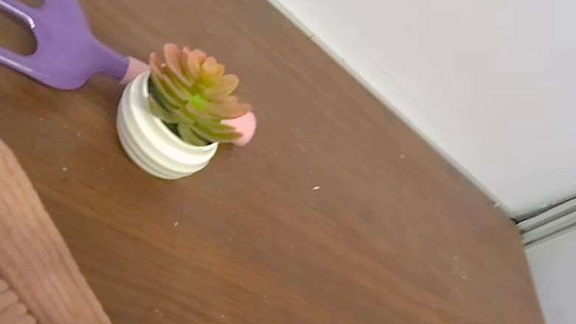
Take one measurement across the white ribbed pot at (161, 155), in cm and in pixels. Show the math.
Physical span ≈ 5.9 cm
Opposite edges: (121, 96), (193, 172)
Span in the image = sqrt((193 - 121)^2 + (172 - 96)^2) = 105 px
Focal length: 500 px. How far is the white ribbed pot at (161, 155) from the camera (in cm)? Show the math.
Distance from the camera = focal length * physical span / span in the image = 500 * 5.9 / 105 = 28.1 cm
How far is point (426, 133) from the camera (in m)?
0.677
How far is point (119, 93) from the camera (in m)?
0.324
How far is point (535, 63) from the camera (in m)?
0.576
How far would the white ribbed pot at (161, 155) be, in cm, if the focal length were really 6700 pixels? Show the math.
Distance from the camera = focal length * physical span / span in the image = 6700 * 5.9 / 105 = 376.5 cm
